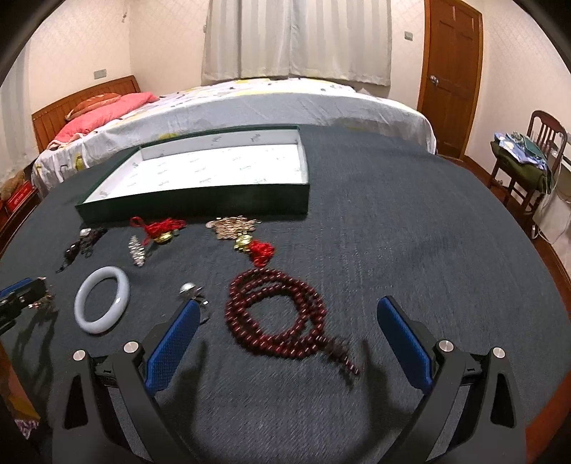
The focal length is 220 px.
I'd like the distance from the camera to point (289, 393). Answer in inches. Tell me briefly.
Seen from the camera, point (289, 393) lies at a depth of 4.1 inches.
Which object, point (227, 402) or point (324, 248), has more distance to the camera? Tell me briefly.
Between point (227, 402) and point (324, 248), the greater distance from the camera belongs to point (324, 248).
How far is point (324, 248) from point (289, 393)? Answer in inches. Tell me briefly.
The distance of point (324, 248) from point (289, 393) is about 4.7 inches.
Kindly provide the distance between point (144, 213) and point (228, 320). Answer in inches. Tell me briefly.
Measured point to point, point (144, 213) and point (228, 320) are 6.8 inches apart.
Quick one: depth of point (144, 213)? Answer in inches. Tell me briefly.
The distance between the lens and point (144, 213) is 8.4 inches.
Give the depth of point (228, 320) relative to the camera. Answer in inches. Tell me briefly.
From the viewpoint of this photo, point (228, 320) is 5.1 inches away.
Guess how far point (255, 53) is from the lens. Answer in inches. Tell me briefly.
Along the camera's viewing axis, point (255, 53) is 52.4 inches out.
